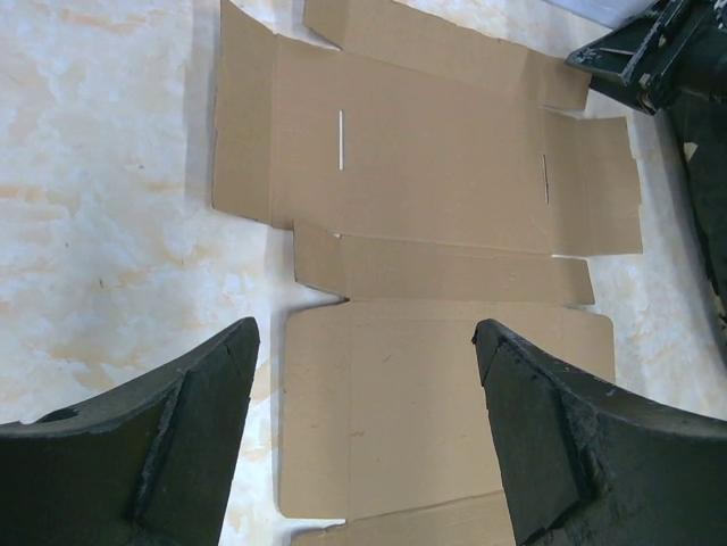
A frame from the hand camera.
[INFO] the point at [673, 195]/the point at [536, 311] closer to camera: The point at [536, 311]
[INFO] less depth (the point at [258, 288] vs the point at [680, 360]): The point at [258, 288]
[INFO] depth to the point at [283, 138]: 15.2 inches
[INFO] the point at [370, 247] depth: 16.0 inches
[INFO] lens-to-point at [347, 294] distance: 15.3 inches
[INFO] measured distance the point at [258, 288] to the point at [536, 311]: 11.7 inches
